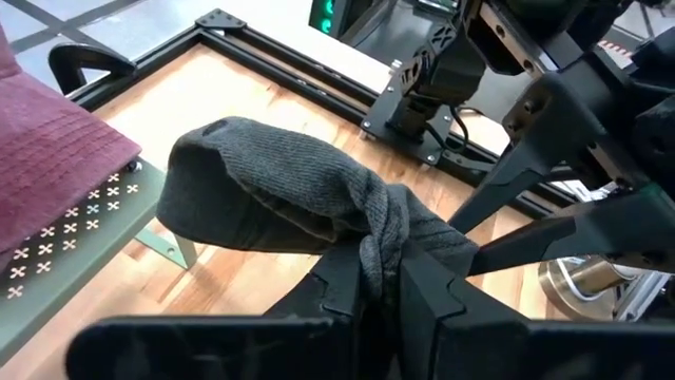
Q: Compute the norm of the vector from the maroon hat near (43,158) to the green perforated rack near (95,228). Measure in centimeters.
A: 5.6cm
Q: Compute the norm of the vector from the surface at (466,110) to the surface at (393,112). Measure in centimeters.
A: 18.9cm
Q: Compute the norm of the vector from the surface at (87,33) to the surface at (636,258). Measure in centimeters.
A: 227.2cm
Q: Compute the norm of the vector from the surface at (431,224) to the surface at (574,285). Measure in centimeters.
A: 42.3cm
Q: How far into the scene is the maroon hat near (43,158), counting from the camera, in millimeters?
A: 168mm
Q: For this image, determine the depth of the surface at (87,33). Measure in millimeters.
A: 1714mm
